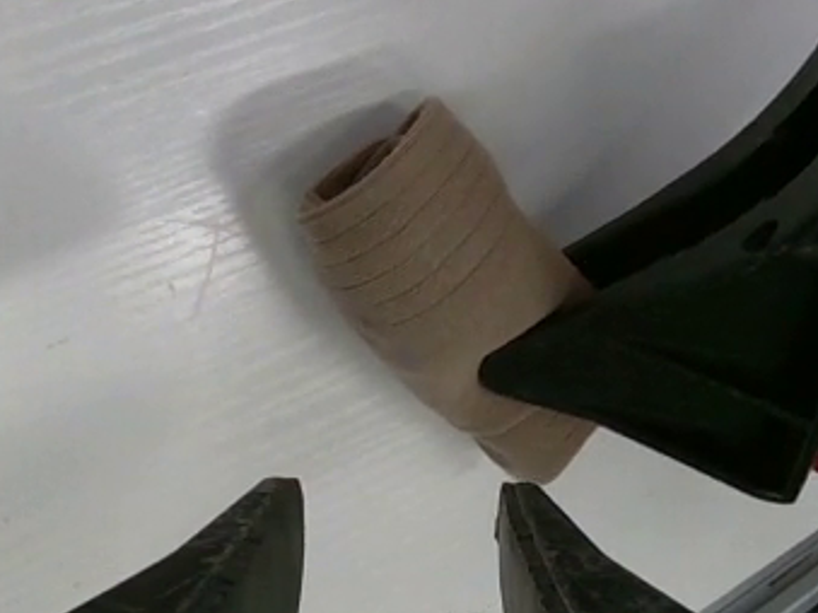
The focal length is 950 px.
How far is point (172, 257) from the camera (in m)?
0.214
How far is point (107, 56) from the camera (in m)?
0.191
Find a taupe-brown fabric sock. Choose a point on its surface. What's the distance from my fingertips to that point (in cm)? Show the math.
Where the fingertips would meet: pixel (399, 495), depth ≈ 14.9 cm
Taupe-brown fabric sock: pixel (425, 257), depth ≈ 21.2 cm
Forward = object depth - fingertip depth = 21.2 - 14.9 = 6.3 cm
Right of the fingertips ≈ 0.3 cm
Down from the fingertips ≈ -4.7 cm
Distance = sqrt(forward^2 + right^2 + down^2) = sqrt(6.3^2 + 0.3^2 + (-4.7)^2) = 7.9 cm
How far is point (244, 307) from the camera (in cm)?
22.8
